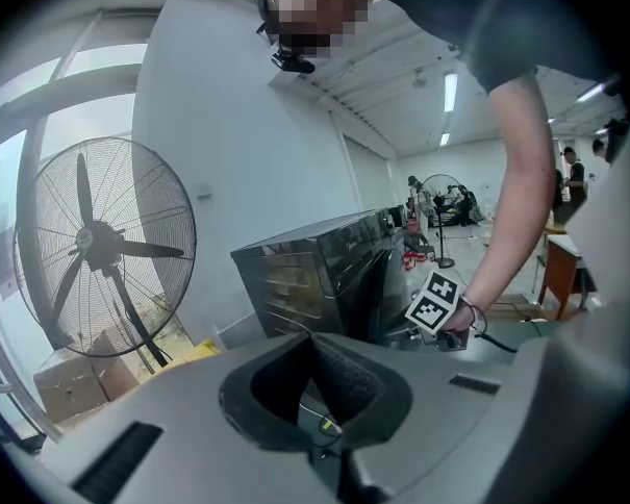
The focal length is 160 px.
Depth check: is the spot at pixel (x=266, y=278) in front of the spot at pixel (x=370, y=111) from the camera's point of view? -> Yes.
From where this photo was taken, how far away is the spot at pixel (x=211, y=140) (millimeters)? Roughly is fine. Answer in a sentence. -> In this image, the depth of the spot at pixel (x=211, y=140) is roughly 844 mm.
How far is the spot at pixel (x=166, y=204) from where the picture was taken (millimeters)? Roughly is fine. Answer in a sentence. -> The camera sees the spot at pixel (x=166, y=204) at a depth of 397 mm.
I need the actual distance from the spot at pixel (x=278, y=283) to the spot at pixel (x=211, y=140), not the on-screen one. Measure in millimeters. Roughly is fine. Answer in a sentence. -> The distance from the spot at pixel (x=278, y=283) to the spot at pixel (x=211, y=140) is 1162 mm.
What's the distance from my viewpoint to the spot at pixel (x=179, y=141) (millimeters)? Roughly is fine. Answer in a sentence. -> The spot at pixel (x=179, y=141) is at a depth of 671 mm.
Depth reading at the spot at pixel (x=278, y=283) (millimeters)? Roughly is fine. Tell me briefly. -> The spot at pixel (x=278, y=283) sits 427 mm from the camera.
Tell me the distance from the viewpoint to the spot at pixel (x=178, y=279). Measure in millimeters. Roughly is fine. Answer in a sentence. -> Measured from the camera, the spot at pixel (x=178, y=279) is 435 mm away.
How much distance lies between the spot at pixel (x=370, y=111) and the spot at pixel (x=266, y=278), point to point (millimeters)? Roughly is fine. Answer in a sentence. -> The estimated distance from the spot at pixel (x=266, y=278) to the spot at pixel (x=370, y=111) is 4762 mm.
